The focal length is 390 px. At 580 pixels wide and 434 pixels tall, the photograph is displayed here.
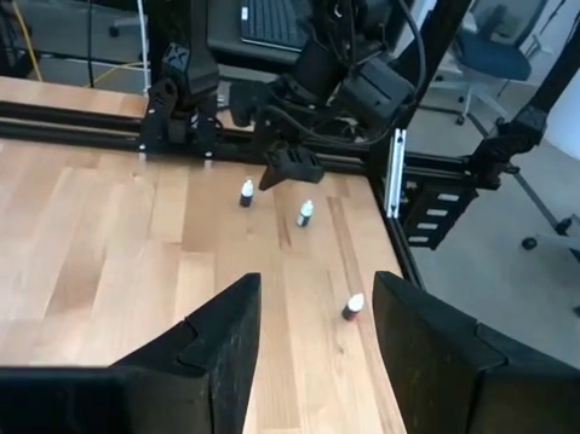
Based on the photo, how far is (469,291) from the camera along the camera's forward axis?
1.684 m

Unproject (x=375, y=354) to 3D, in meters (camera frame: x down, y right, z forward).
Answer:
(0.177, 0.110, 0.499)

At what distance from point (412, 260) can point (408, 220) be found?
237 mm

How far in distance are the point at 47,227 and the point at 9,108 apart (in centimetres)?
27.6

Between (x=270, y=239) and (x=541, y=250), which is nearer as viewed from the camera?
(x=270, y=239)

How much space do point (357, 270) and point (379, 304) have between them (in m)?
0.501

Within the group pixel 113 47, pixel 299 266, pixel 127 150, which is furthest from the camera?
pixel 113 47

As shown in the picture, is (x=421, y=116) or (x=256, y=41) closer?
(x=256, y=41)

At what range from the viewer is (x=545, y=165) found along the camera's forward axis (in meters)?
2.705

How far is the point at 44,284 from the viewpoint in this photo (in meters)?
0.466

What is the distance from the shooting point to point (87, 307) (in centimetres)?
45.9

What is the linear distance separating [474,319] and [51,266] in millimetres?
531

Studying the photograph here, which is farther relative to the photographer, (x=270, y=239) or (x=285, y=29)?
(x=285, y=29)

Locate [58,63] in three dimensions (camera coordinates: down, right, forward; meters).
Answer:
(-0.925, -1.393, 2.333)

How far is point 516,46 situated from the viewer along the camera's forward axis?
116.46 inches

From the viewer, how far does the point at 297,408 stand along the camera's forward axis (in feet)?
1.410

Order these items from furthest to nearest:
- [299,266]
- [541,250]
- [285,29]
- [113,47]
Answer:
[113,47], [541,250], [285,29], [299,266]

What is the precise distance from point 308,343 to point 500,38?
3276 mm

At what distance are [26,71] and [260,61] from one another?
1.880 m

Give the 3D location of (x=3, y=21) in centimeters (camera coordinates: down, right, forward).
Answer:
(-110.7, -162.0, 218.3)

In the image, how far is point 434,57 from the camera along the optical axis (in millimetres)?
602

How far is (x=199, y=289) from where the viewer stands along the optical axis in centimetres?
50.9

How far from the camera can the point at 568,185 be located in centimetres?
257.5
